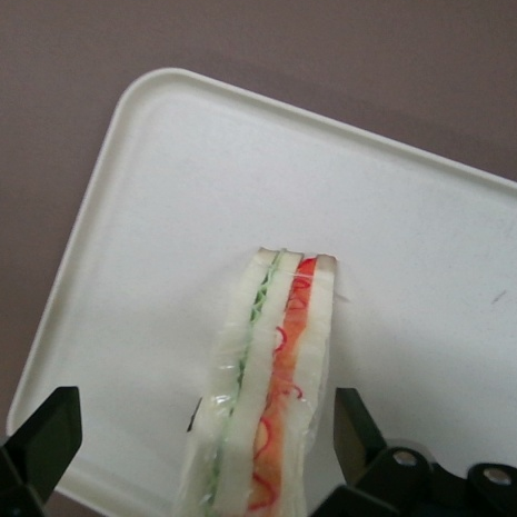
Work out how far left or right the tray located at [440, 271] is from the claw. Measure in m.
0.122 m to the right

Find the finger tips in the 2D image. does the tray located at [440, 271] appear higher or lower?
higher

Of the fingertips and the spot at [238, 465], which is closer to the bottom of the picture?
the spot at [238, 465]

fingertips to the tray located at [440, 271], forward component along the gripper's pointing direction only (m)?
0.079 m

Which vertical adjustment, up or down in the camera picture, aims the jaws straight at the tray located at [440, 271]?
up

